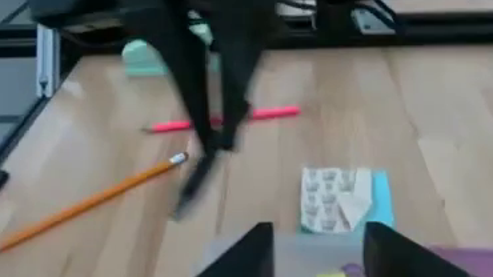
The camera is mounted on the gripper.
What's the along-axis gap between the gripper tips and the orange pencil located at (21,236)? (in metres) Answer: 0.210 meters
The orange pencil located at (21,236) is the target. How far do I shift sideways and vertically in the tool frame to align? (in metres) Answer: left: 0.219 meters, down: 0.121 meters
